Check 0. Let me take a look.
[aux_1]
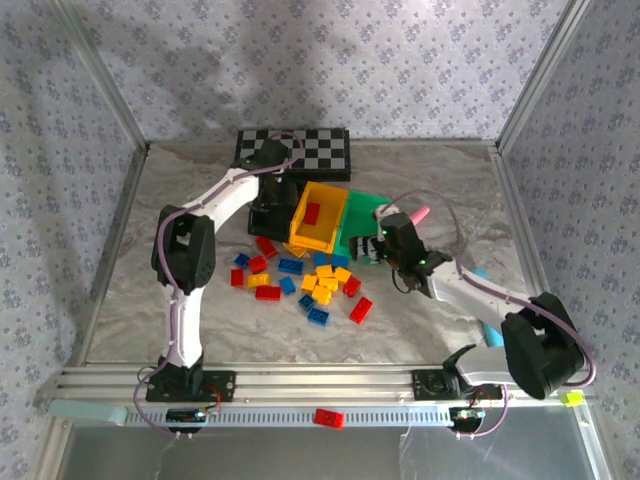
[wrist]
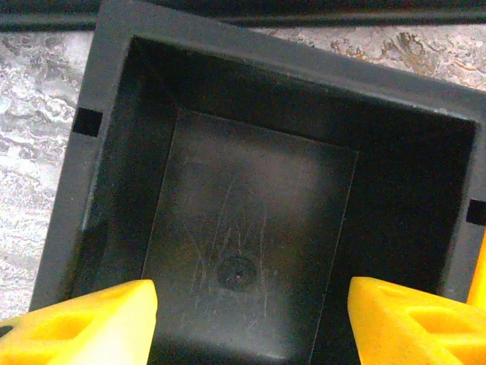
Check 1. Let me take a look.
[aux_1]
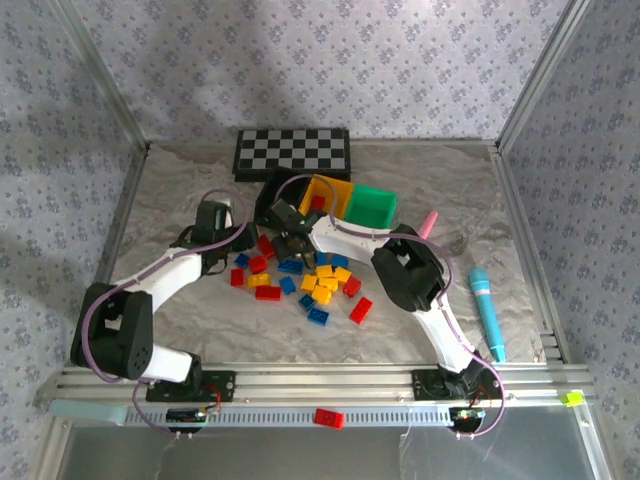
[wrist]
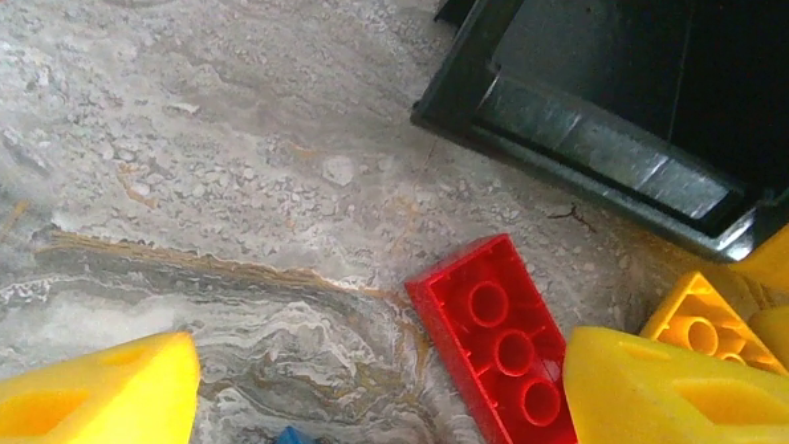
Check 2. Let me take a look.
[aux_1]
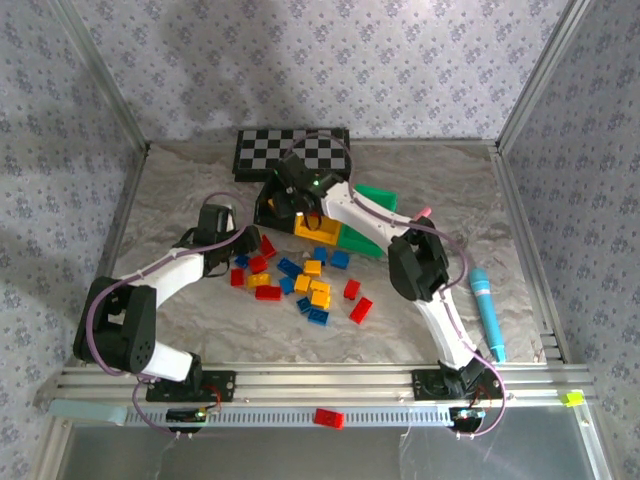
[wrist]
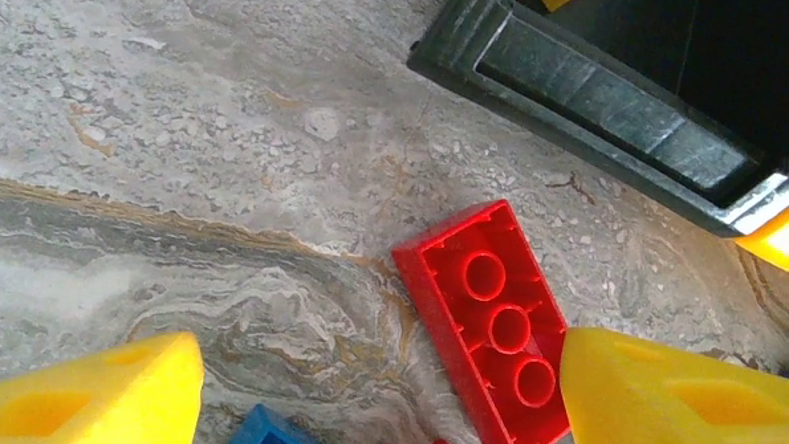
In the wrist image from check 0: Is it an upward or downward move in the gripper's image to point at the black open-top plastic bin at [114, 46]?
up
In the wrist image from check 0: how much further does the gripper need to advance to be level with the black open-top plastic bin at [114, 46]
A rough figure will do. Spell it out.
two centimetres
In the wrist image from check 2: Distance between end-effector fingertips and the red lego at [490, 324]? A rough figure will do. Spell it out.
six centimetres
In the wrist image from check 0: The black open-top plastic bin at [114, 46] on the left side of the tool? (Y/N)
Y
